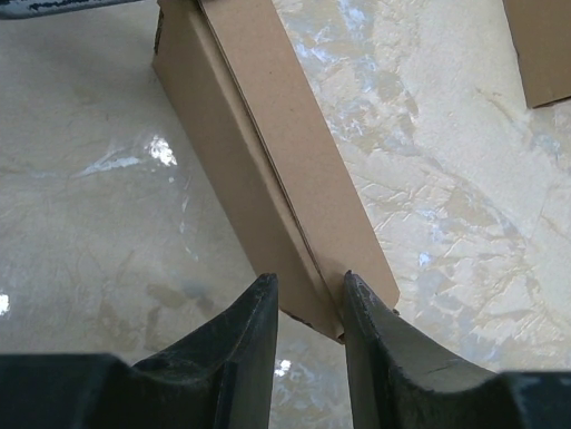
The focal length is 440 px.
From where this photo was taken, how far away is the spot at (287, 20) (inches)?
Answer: Approximately 9 in
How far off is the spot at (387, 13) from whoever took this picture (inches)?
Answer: Approximately 10 in
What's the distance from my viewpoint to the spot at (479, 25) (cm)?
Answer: Approximately 27 cm
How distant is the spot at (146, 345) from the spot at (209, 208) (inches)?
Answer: Approximately 3 in
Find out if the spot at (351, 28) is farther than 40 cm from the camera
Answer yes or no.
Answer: No
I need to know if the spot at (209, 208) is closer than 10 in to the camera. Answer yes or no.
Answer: Yes
